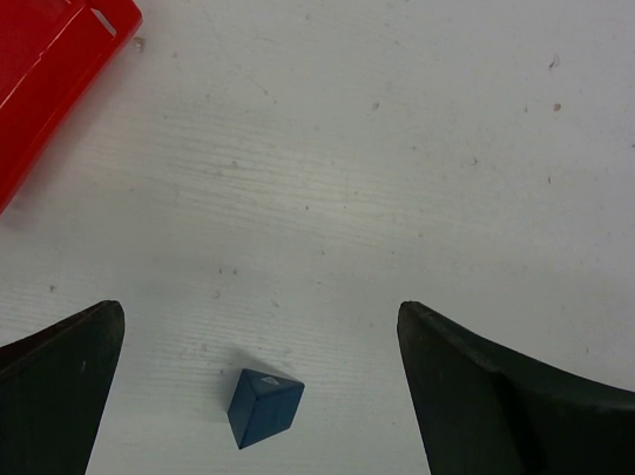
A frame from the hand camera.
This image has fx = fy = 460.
The red plastic bin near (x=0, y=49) is how far from the camera? I need it in meters. Tell me briefly. 0.211 m from the camera.
Find the left/right offset of the red plastic bin relative to the tips of the gripper. I need it in meters. Tell me briefly. Best guess: 0.122 m left.
